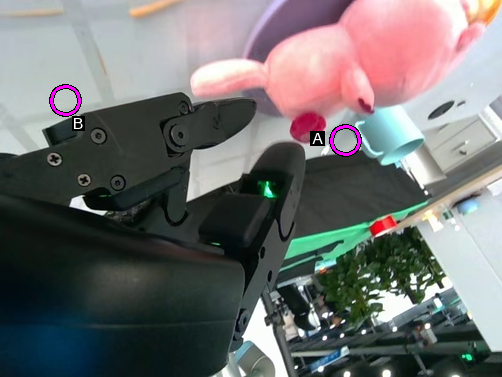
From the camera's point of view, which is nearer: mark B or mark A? Mark B sits closer.
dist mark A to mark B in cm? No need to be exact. It's about 50 cm.
